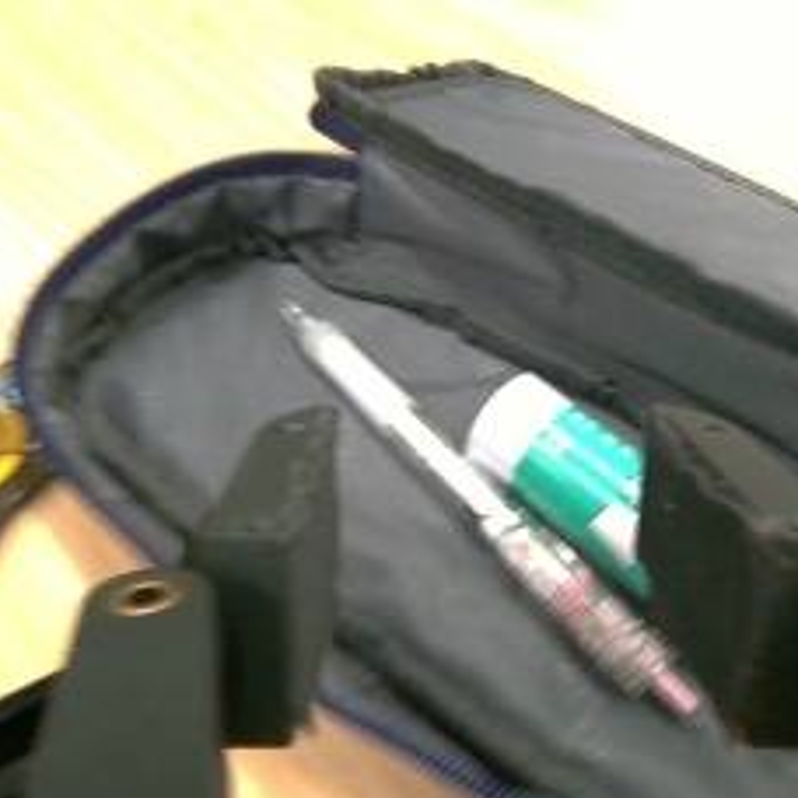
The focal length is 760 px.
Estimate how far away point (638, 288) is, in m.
0.18
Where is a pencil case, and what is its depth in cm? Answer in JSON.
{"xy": [516, 239], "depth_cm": 19.9}
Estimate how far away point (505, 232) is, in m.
0.20
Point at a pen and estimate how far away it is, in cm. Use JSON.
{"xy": [628, 656], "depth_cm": 16.5}
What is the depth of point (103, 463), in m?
0.17
